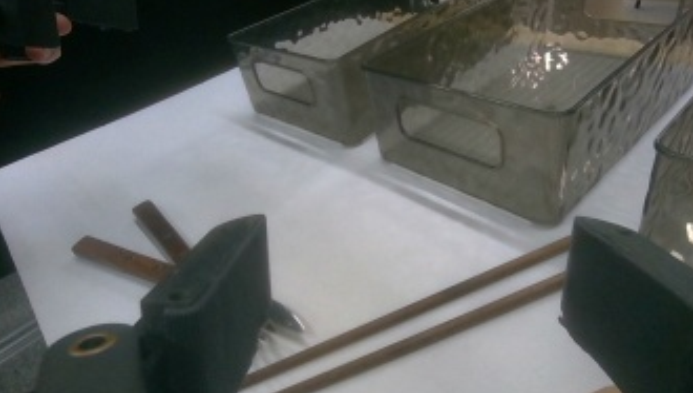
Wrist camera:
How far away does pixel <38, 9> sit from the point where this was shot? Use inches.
about 8.4 inches
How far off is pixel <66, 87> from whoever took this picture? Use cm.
about 105.3 centimetres
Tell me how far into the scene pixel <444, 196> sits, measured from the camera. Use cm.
about 31.0 centimetres
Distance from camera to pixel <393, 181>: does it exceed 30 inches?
nope
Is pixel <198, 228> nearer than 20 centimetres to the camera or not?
nope
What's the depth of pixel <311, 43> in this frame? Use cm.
about 50.4 centimetres
